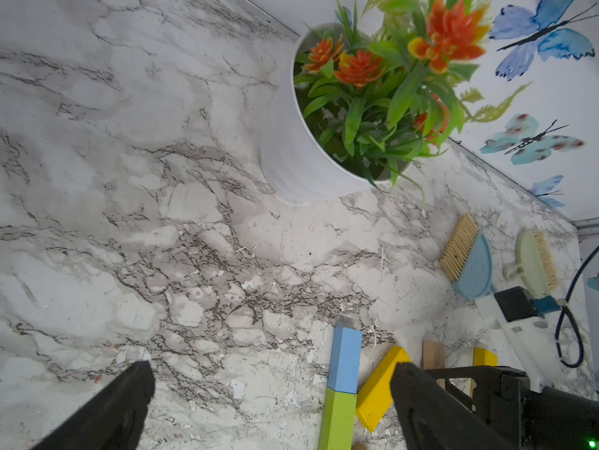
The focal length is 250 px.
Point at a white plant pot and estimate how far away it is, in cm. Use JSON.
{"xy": [305, 177], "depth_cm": 21.4}
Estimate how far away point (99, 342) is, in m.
0.20
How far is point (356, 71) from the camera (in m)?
0.16
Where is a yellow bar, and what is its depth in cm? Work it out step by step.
Position in the image: (375, 392)
Edge pixels: (360, 421), (405, 350)
Apparent size = √((405 − 360)² + (421 − 350)²) = 84 px
Physical size ≈ 9.4 cm
Depth = focal length × physical size ÷ apparent size = 250 × 9.4 ÷ 84 = 28.0 cm
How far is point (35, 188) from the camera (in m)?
0.20
